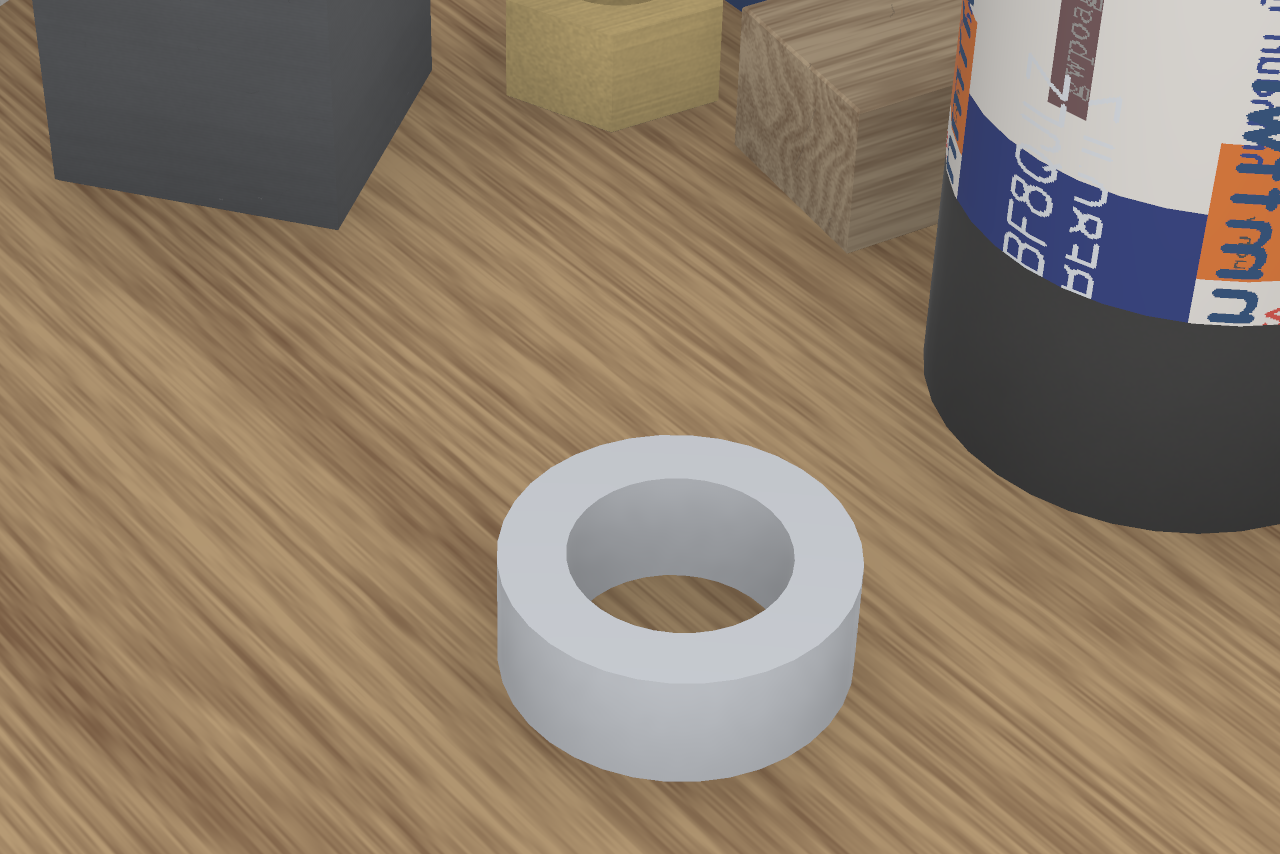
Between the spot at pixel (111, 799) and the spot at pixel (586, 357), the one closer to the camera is the spot at pixel (111, 799).
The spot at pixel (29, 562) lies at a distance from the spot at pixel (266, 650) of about 4.1 centimeters.
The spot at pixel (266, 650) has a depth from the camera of 41.6 centimeters.
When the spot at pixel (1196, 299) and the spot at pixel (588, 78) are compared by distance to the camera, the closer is the spot at pixel (1196, 299).
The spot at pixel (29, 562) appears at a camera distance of 42.8 centimeters.
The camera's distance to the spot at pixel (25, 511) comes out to 43.7 centimeters.
